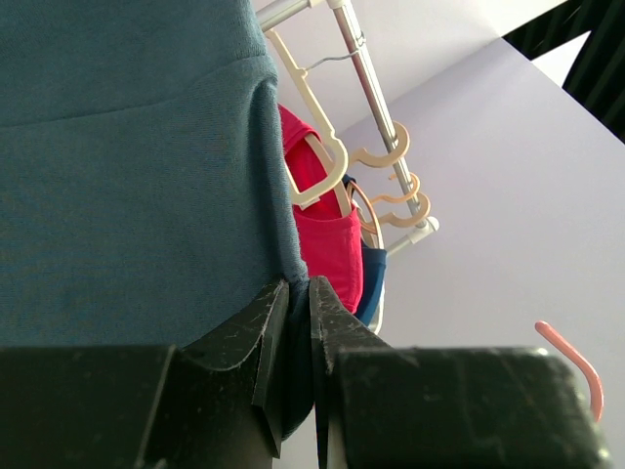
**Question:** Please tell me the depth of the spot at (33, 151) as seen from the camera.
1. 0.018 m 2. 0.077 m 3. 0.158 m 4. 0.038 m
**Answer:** 3. 0.158 m

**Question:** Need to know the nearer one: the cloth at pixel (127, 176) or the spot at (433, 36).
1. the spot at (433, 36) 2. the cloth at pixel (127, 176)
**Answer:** 2. the cloth at pixel (127, 176)

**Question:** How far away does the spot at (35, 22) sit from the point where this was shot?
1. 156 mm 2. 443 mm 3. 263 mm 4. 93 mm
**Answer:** 1. 156 mm

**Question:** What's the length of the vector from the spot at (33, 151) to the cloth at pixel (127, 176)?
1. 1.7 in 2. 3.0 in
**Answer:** 1. 1.7 in

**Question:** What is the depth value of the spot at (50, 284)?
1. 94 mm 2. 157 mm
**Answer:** 2. 157 mm

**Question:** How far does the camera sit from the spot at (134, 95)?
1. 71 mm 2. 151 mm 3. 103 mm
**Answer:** 2. 151 mm

